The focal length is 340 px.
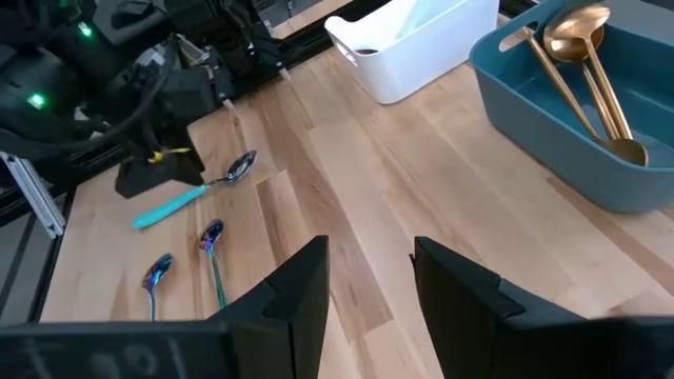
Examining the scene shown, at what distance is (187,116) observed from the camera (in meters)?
0.35

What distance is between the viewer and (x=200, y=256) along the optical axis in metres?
0.40

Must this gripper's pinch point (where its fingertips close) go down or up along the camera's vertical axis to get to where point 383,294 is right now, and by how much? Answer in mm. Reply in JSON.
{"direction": "down", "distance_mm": 74}

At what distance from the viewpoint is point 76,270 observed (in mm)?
457

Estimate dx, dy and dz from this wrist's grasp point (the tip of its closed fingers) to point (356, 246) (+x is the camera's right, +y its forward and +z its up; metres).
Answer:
(0.002, 0.227, -0.038)

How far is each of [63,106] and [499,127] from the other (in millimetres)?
401

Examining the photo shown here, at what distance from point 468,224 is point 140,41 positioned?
2.926 feet

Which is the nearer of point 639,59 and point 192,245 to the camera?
point 639,59

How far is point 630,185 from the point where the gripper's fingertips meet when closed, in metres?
0.22

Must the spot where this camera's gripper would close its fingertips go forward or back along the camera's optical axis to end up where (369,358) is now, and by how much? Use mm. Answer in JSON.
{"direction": "forward", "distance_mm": 162}

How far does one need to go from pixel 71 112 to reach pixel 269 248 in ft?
0.71

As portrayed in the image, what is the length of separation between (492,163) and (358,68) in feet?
0.66

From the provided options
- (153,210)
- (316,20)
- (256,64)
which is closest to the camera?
(153,210)

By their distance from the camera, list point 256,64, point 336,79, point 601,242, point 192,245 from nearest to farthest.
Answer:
point 601,242 → point 192,245 → point 336,79 → point 256,64

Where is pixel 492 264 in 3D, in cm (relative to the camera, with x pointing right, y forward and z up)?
(12.4, 28.3, -6.3)

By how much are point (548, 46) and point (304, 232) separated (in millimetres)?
309

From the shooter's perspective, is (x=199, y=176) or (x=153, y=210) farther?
(x=153, y=210)

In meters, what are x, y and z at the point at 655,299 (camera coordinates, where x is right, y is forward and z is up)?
(0.214, 0.233, -0.076)

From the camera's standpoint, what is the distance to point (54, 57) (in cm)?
27.9

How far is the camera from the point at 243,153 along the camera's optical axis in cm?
48.6

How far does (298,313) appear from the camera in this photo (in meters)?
0.06

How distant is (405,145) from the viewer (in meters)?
0.39

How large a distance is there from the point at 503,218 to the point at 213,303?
0.30 metres

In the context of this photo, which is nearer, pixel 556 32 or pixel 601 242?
pixel 601 242

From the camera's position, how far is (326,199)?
384 millimetres

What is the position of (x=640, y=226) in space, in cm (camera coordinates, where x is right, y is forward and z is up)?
(23.0, 26.2, -2.9)

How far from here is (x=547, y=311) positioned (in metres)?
0.06
